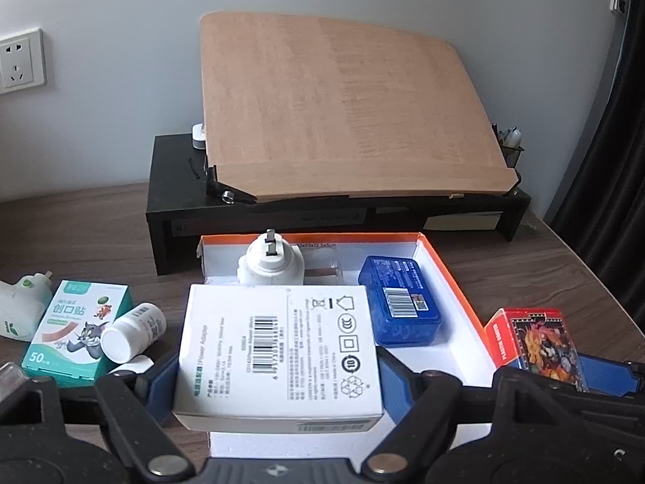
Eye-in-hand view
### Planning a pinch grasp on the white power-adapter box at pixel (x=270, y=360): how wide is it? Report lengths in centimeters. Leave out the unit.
7.4

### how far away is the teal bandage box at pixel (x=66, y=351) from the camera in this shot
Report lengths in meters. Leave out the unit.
0.247

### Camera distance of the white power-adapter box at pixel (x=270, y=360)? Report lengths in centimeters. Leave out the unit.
13.4

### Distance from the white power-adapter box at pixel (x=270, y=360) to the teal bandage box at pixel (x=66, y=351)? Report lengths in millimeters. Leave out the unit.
199

